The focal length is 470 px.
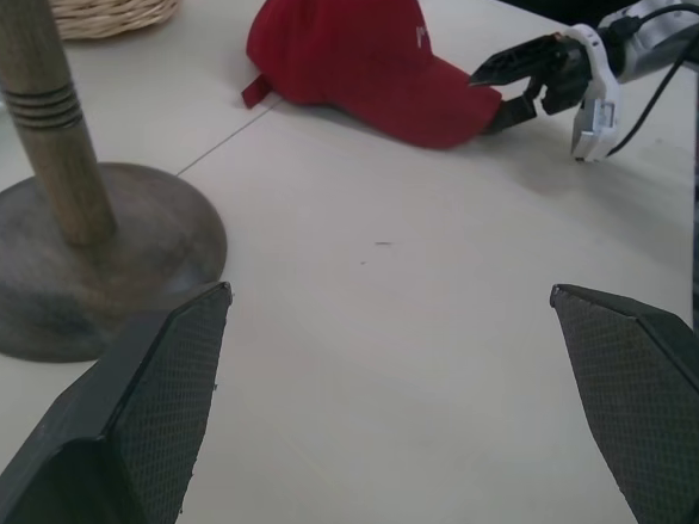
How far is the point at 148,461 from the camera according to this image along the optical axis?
0.063 m

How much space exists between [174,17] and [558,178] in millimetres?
420

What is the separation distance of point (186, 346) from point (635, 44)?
0.458 m

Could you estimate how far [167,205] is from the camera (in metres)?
0.300

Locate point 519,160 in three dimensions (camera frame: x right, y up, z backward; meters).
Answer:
(0.153, 0.092, -0.423)

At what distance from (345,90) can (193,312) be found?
0.366 metres

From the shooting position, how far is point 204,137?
1.212 ft

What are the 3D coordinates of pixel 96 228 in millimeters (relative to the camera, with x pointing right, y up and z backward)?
(-144, 19, -266)

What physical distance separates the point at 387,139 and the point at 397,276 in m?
0.156

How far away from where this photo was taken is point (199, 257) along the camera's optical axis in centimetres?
28.2

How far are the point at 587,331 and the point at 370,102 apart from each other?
362 mm

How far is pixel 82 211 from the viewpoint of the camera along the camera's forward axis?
0.845 feet

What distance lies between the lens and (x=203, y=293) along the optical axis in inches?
3.52

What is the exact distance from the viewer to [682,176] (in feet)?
1.493

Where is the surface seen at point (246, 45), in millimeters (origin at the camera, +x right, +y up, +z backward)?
(-105, 220, -476)

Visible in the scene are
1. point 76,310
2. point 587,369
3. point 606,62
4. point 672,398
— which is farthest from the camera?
point 606,62

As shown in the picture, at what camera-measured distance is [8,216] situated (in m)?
0.270

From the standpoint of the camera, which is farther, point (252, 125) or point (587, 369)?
point (252, 125)

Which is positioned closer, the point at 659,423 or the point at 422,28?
the point at 659,423

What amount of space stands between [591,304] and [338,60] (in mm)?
365

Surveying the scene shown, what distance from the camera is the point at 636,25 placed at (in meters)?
0.387

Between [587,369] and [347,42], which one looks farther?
[347,42]

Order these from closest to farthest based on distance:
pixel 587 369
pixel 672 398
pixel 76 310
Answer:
pixel 672 398
pixel 587 369
pixel 76 310
